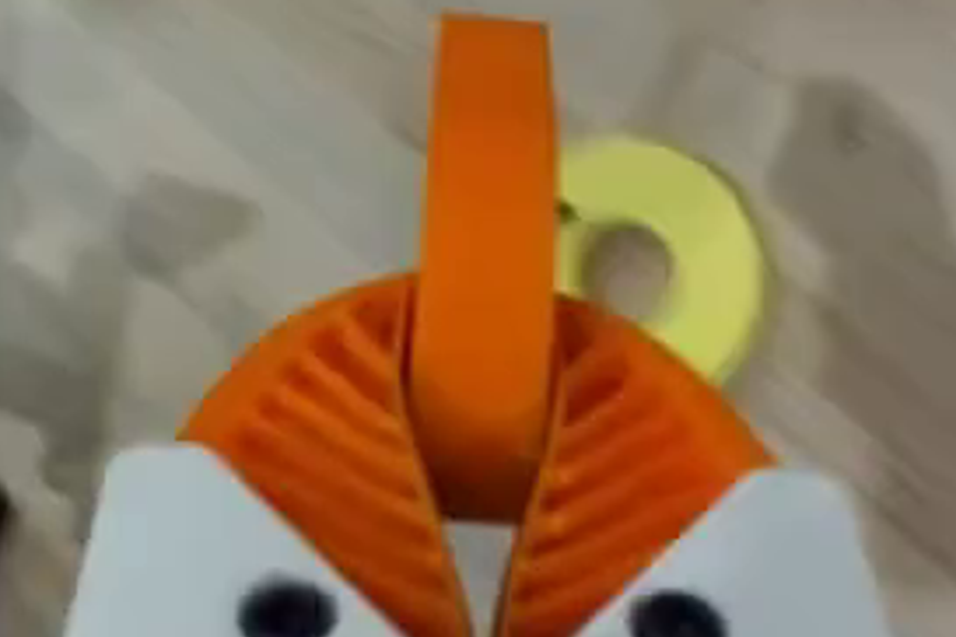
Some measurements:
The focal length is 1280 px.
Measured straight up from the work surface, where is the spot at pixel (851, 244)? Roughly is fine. 0 mm.
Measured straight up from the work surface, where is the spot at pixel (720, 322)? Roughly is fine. 16 mm.
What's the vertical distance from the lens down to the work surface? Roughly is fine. 432 mm.
